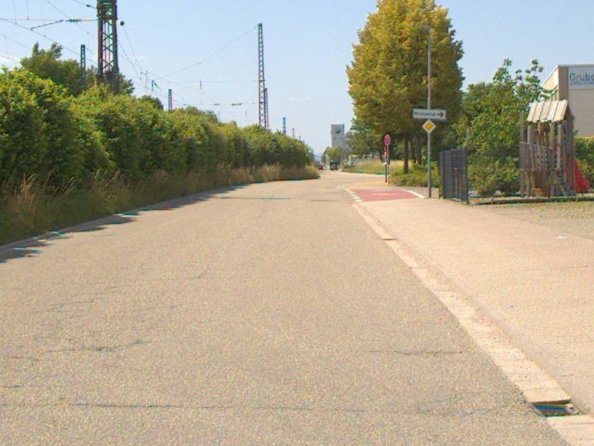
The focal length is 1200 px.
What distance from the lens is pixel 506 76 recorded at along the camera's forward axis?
69.4 meters

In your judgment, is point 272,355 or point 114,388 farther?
point 272,355

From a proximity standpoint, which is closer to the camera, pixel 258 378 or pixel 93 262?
pixel 258 378

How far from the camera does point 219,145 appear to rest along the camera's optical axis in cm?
7849

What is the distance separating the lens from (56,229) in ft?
82.4

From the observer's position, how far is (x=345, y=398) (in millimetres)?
7862

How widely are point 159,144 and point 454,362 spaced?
36.7 meters

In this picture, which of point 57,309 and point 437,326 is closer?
point 437,326

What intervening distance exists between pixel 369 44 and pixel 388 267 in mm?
58197

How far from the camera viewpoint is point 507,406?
7.73m

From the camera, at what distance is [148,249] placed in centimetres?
2020

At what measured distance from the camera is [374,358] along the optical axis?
371 inches

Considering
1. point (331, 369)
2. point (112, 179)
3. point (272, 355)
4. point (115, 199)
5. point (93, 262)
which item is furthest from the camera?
point (112, 179)

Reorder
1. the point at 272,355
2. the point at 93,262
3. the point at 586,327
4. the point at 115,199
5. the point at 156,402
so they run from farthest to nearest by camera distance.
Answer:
the point at 115,199 > the point at 93,262 > the point at 586,327 > the point at 272,355 > the point at 156,402

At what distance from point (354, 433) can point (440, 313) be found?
17.3 ft

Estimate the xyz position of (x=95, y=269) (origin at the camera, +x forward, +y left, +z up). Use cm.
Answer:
(1667, 279, -61)

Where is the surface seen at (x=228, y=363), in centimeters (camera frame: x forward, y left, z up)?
(902, 51, -100)

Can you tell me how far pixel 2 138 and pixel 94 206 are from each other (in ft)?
21.3

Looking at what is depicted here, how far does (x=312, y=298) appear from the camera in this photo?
1324cm

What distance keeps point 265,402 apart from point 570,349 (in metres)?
3.02

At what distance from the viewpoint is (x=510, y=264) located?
16470mm

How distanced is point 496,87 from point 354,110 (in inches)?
406

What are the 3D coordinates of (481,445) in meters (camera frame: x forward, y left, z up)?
(6.54, -1.00, -1.15)
